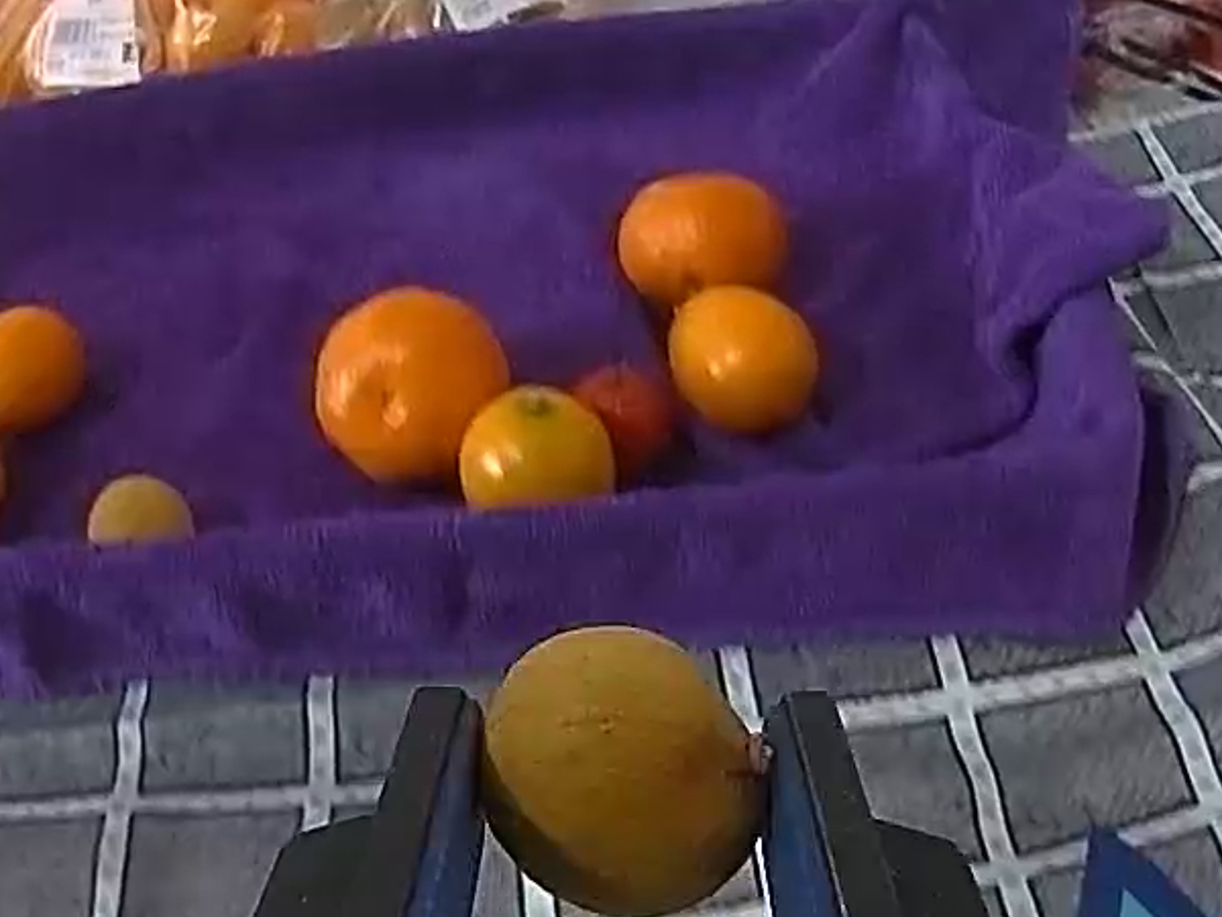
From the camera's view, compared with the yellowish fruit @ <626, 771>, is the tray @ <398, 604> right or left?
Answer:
left
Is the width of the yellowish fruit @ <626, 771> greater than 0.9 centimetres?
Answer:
yep
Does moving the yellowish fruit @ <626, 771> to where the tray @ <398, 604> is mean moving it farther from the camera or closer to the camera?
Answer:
farther
